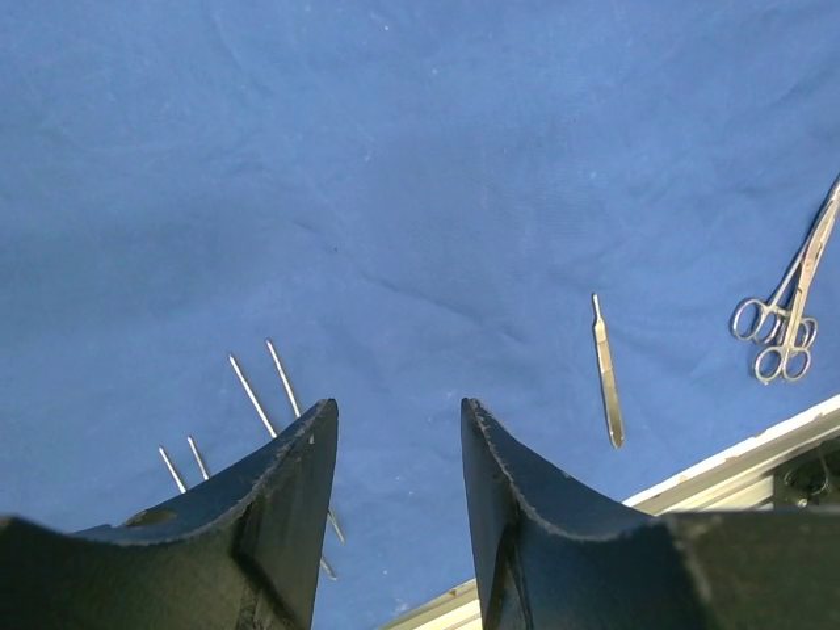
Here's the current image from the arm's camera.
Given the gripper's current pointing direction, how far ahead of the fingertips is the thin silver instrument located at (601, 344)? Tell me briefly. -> Something like 13.1cm.
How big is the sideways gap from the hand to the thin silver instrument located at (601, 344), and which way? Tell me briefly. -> Roughly 12.3cm to the right for the thin silver instrument located at (601, 344).
